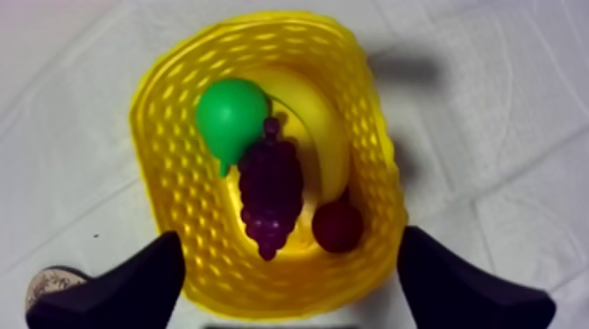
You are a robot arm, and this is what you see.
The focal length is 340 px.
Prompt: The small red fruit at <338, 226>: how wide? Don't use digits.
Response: four centimetres

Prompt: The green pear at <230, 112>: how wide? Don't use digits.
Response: seven centimetres

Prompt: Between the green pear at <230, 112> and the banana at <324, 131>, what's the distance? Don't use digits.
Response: eight centimetres

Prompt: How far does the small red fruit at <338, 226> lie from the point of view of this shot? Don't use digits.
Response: twenty-eight centimetres

